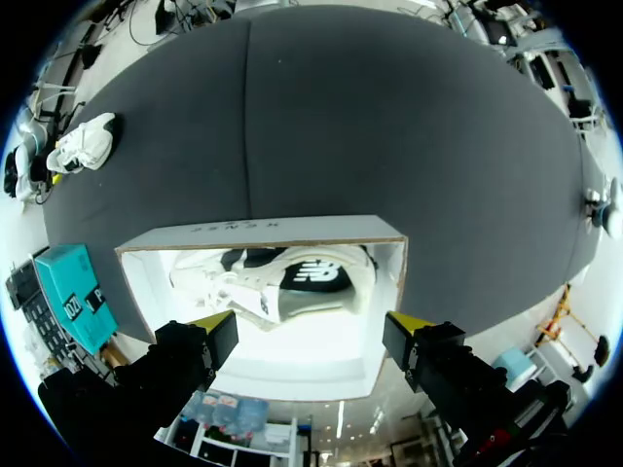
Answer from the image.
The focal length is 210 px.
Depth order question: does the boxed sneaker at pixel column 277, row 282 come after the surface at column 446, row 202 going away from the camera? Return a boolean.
False
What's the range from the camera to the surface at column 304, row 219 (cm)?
Approximately 26.7 cm.
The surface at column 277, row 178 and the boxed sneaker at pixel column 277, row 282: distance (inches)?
Approximately 5.6 in.
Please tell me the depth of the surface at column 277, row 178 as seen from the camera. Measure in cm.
Approximately 26.3 cm.
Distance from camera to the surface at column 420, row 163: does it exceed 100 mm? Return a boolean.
True
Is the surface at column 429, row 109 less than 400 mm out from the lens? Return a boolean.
True
